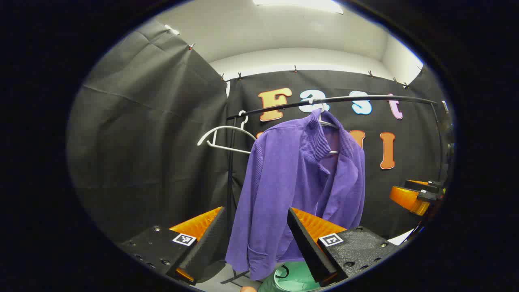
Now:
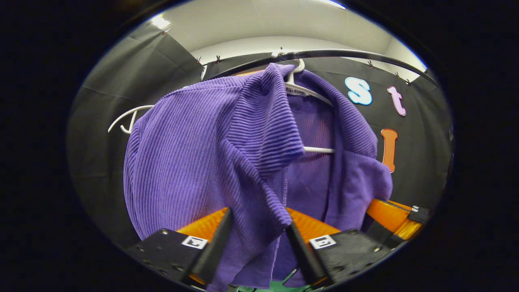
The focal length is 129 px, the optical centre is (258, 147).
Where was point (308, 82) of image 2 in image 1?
[326, 117]
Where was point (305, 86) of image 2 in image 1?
[325, 119]
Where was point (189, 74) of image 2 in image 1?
[217, 90]
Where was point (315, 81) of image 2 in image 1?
[329, 117]
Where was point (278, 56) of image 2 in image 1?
[312, 102]
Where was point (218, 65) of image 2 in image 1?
[241, 82]
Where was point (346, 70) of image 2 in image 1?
[350, 84]
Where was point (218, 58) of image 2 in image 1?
[239, 75]
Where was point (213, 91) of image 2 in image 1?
[292, 128]
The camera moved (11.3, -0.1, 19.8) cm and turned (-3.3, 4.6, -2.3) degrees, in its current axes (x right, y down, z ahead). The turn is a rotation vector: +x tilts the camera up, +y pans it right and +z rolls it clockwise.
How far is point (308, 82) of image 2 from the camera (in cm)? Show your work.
Match in image 1: (326, 117)
Lens distortion: too large to triangulate
Depth ≈ 16.7 cm
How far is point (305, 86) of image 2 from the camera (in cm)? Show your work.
Match in image 1: (325, 119)
Lens distortion: too large to triangulate
Depth ≈ 17.0 cm
